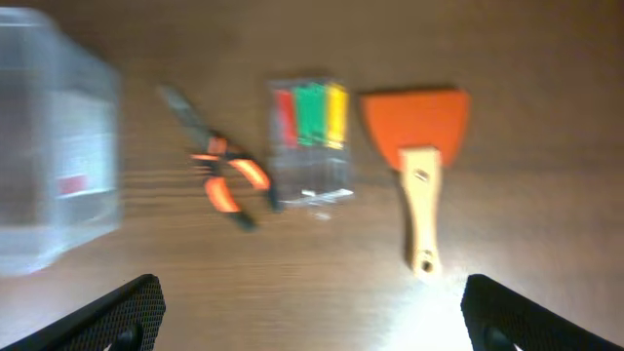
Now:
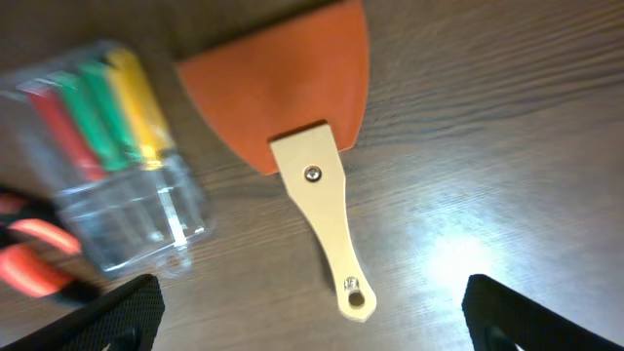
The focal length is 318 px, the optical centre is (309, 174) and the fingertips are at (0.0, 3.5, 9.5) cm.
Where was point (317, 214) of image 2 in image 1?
[418, 201]
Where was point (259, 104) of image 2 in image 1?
[401, 129]
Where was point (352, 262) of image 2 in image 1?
[432, 240]
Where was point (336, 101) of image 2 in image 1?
[445, 139]
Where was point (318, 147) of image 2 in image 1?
[429, 160]
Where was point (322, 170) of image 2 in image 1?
[428, 174]
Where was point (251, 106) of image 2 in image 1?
[396, 128]
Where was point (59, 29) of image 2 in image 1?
[306, 66]
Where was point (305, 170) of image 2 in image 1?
[417, 171]
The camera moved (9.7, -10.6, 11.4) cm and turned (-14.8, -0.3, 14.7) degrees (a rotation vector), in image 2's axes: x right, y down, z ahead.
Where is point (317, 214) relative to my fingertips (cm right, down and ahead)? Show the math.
Same point in image 1: (418, 201)
Lens distortion: small
Corrected for the turn = (418, 201) rotated by (14.8, 0.3, -14.7) degrees = (415, 89)
Shift in y = 89 − 214 = -125 px
Pixels from centre = 89 − 174 = -85 px
Depth = (focal length × move down − pixels from centre × move ahead) ÷ shift = (318 × (-10.6) − (-85) × 11.4) ÷ (-125) = (-3370.8 − (-969)) ÷ (-125) = -2401.8 ÷ (-125) = 19.2 cm
Right of the camera = (x − centre x) × depth ÷ focal length = (317 − 309) × 19.2 ÷ 318 = 0.5 cm
Down from the camera = (y − centre y) × depth ÷ focal length = (214 − 174) × 19.2 ÷ 318 = 2.4 cm
From the fingertips = (right, down, depth) − fingertips = (0.5, 2.4, 19.2) − (0.0, 3.5, 9.5) = (0.5, -1.1, 9.7) cm
Between the fingers? no
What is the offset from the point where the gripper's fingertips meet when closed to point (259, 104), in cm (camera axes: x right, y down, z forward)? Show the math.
Same point in image 1: (401, 129)
Lens distortion: small
Corrected for the turn = (401, 129) rotated by (14.8, 0.3, -14.7) degrees = (384, 16)
Shift in x = 384 − 259 = 125 px
Pixels from centre = 384 − 309 = 75 px
Depth = (focal length × move right − pixels from centre × move ahead) ÷ shift = (318 × 9.7 − 75 × 11.4) ÷ 125 = (3084.6 − 855) ÷ 125 = 2229.6 ÷ 125 = 17.8 cm
Right of the camera = (x − centre x) × depth ÷ focal length = (259 − 309) × 17.8 ÷ 318 = -2.8 cm
Down from the camera = (y − centre y) × depth ÷ focal length = (104 − 174) × 17.8 ÷ 318 = -3.9 cm
From the fingertips = (right, down, depth) − fingertips = (-2.8, -3.9, 17.8) − (0.0, 3.5, 9.5) = (-2.8, -7.4, 8.3) cm
Between the fingers? no
